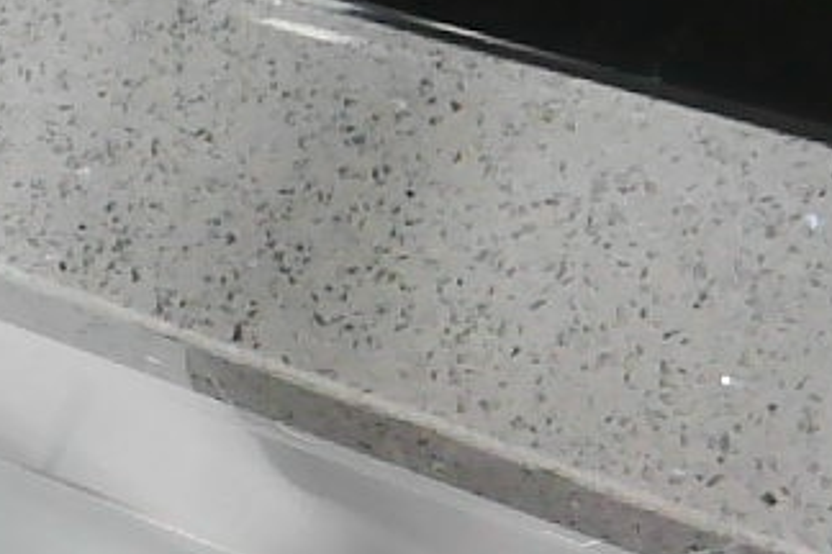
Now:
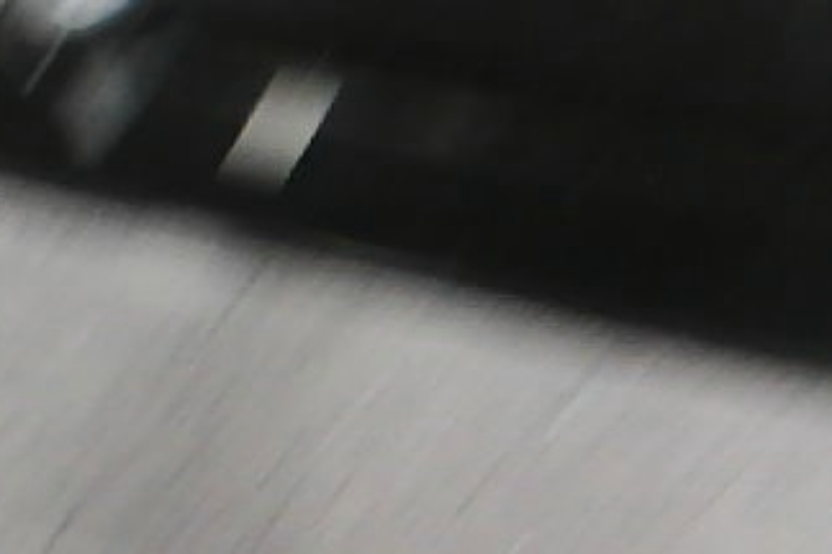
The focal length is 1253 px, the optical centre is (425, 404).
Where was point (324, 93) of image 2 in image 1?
out of view
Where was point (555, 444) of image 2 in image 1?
[769, 267]
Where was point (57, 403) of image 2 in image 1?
[224, 187]
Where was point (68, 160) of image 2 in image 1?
out of view
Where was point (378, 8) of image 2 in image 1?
out of view
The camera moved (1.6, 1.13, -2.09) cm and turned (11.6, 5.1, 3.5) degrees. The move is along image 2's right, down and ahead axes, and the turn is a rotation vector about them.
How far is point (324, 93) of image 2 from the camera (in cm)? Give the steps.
Match in image 1: out of view, so can't triangulate
Estimated depth ~ 33.0 cm
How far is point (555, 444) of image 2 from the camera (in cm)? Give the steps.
Match in image 1: (769, 267)
Lens distortion: small
Without the rotation = (769, 267) rotated by (-11.6, -5.1, -3.5) degrees = (649, 505)
Disparity in x = 649 - 555 = 94 px
Pixels from centre = 649 - 425 = 224 px
Depth = (focal length * move right - pixels from centre * move ahead) / disparity = (1253 * 1.6 - 224 * (-2.09)) / 94 = (2004.8 - (-468.16)) / 94 = 2472.96 / 94 = 26.3 cm
